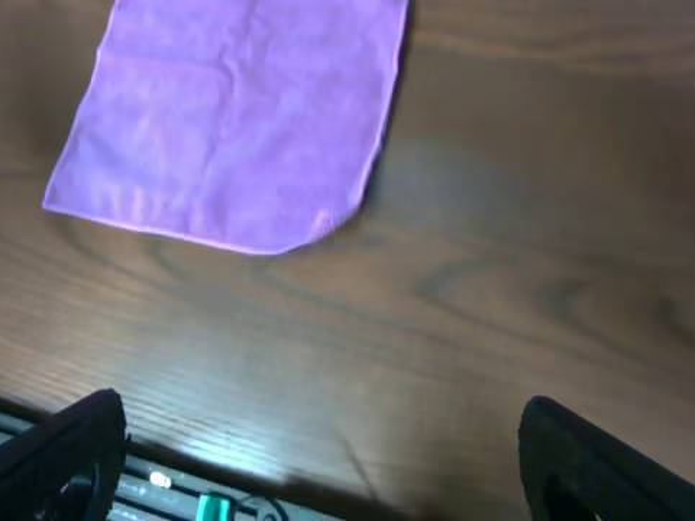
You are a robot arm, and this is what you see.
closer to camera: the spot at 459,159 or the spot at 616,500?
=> the spot at 616,500
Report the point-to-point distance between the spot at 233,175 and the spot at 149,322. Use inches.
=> approximately 5.6 inches
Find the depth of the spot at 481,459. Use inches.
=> approximately 13.4 inches
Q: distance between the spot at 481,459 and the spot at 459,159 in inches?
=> approximately 9.1 inches
